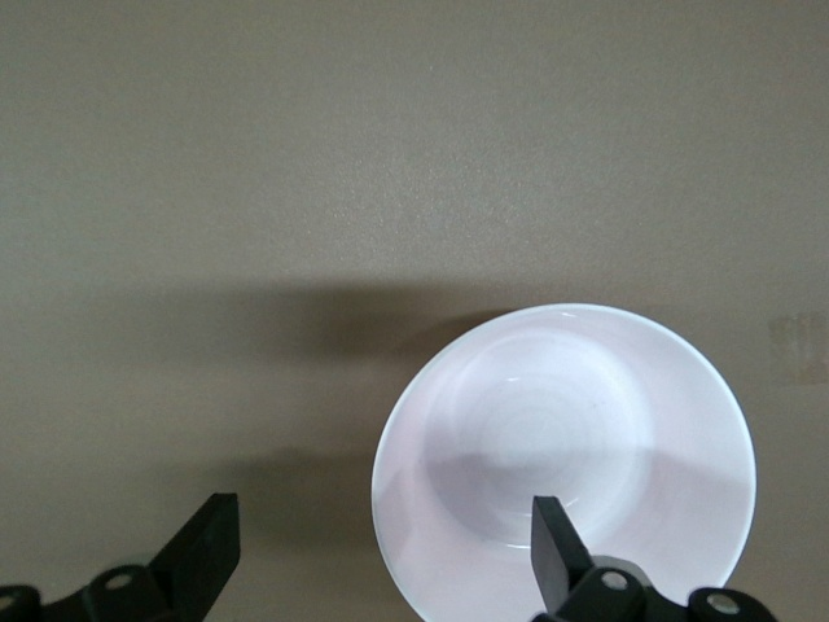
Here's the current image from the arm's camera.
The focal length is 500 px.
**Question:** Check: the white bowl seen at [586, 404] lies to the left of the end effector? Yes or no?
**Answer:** No.

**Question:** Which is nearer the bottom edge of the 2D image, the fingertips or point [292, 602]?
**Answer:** Point [292, 602].

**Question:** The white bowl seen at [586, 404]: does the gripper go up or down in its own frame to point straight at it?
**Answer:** Up.

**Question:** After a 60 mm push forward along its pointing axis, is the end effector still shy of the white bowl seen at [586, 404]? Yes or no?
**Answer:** No.

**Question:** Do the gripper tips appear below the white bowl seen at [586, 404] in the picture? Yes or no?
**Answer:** Yes.

